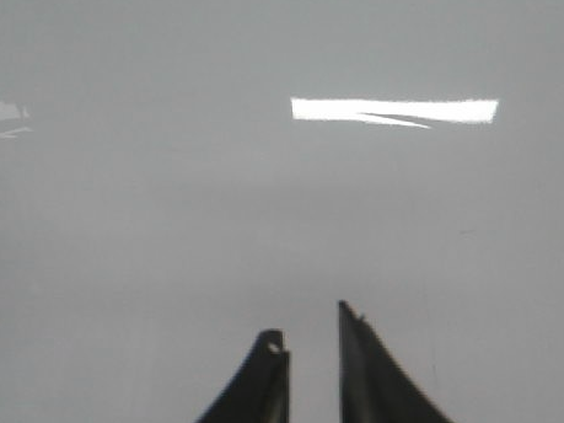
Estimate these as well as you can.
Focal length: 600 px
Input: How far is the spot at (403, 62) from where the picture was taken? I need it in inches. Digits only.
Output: 15.2
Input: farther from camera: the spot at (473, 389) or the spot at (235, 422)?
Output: spot at (473, 389)
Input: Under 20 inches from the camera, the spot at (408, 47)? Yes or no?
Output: Yes
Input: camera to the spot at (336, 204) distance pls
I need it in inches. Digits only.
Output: 15.6
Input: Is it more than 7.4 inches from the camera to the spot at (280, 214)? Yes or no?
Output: Yes
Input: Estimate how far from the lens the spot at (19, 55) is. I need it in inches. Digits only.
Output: 16.2
